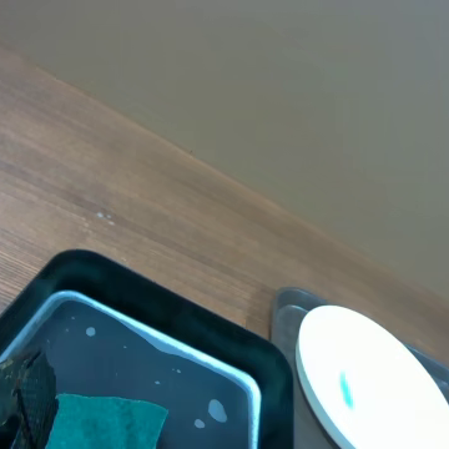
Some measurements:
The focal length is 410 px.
<question>Would tapping the white plate at pixel (368, 373) from the right move it closer to the middle of the image?</question>
<answer>yes</answer>
<question>Starting from the centre of the picture, which direction leads away from the white plate at pixel (368, 373), right or left?</question>
<answer>left</answer>
<question>For the sponge at pixel (106, 422) to be deleted by the crop, which half of the frame should be trimmed off, right or left?</question>
<answer>left</answer>
<question>Seen from the wrist camera, if the arm fetches the sponge at pixel (106, 422) and brings it back to the gripper's starting point, is the trip back a move to the left?</question>
<answer>no</answer>
